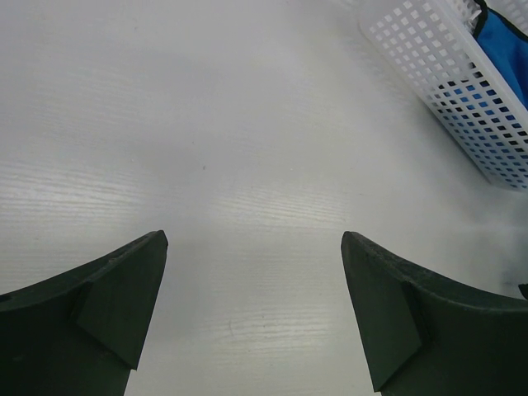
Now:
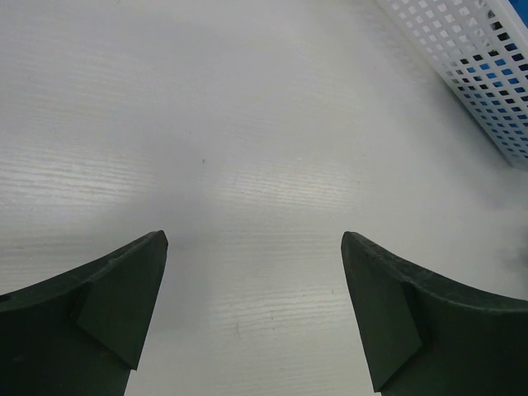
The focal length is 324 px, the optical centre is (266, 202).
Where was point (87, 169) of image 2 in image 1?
[99, 171]
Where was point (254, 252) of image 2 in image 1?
[247, 253]
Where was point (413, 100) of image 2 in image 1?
[397, 120]
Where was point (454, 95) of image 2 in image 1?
[435, 116]
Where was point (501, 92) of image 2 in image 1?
[474, 115]
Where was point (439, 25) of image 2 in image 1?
[417, 54]
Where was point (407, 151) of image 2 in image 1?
[392, 166]
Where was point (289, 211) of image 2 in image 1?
[280, 217]
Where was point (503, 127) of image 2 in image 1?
[479, 146]
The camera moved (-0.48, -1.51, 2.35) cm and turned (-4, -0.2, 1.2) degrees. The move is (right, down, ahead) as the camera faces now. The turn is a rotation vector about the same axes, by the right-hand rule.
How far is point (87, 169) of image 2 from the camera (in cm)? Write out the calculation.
Match in image 1: (99, 171)
Lens distortion: small
Without the rotation = (99, 171) rotated by (4, 0.2, -1.2) degrees = (98, 152)
Shift in y = 152 - 169 = -17 px
Pixels from centre = 152 - 202 = -50 px
Depth = (focal length * move down - pixels from centre * move ahead) / shift = (324 * (-1.51) - (-50) * 2.35) / (-17) = (-489.24 - (-117.5)) / (-17) = -371.74 / (-17) = 21.9 cm
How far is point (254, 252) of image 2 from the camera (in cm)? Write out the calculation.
Match in image 1: (247, 253)
Lens distortion: small
Without the rotation = (247, 253) rotated by (4, 0.2, -1.2) degrees = (249, 230)
Shift in y = 230 - 252 = -22 px
Pixels from centre = 230 - 202 = 28 px
Depth = (focal length * move down - pixels from centre * move ahead) / shift = (324 * (-1.51) - 28 * 2.35) / (-22) = (-489.24 - 65.8) / (-22) = -555.04 / (-22) = 25.2 cm
